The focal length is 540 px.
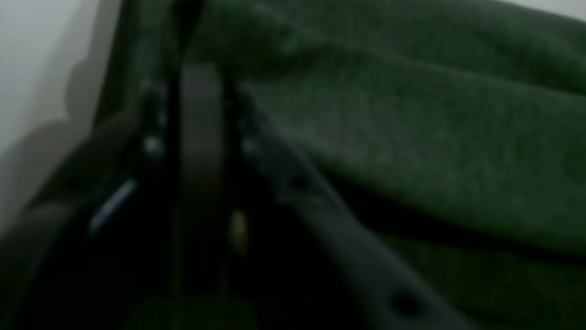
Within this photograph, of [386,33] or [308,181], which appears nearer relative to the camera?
[308,181]

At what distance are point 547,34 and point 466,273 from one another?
0.08 meters

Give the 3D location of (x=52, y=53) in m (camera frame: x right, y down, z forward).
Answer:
(-0.074, -0.034, 0.154)

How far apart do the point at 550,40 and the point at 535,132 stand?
0.03 meters

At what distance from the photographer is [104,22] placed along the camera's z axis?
158 millimetres

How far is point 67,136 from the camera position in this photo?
0.16 metres

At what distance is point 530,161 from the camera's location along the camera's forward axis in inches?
6.57

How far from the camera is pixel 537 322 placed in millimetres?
181

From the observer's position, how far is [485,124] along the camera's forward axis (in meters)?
0.16

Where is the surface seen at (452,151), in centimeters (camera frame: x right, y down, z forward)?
(4.3, -0.4, 16.1)

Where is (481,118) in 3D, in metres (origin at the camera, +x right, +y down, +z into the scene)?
(0.052, -0.014, 0.164)

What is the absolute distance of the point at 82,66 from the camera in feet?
0.51

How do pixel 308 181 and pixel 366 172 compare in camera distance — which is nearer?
pixel 308 181

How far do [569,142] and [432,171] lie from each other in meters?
0.04

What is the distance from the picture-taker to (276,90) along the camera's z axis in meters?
0.15

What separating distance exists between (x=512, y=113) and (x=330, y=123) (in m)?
0.05

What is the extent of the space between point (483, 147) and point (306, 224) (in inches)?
3.91

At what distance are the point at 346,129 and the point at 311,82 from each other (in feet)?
0.05

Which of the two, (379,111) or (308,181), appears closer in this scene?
(308,181)

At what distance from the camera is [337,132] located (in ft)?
0.49

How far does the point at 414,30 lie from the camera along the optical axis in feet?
0.55
